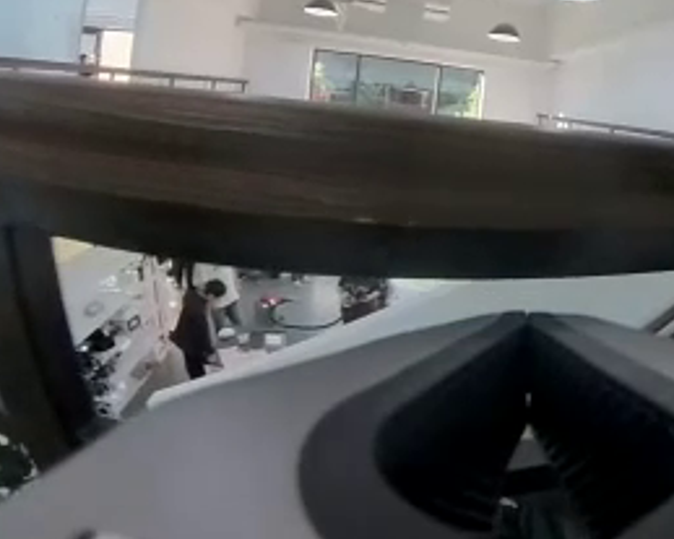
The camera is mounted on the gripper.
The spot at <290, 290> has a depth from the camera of 5.95 m.
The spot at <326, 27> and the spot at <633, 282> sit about 4.90 m from each other.
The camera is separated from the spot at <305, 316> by 5.33 m.
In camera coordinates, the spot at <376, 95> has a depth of 4.92 m.
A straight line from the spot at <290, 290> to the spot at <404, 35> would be 3.77 m long.
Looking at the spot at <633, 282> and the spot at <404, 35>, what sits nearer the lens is the spot at <633, 282>.
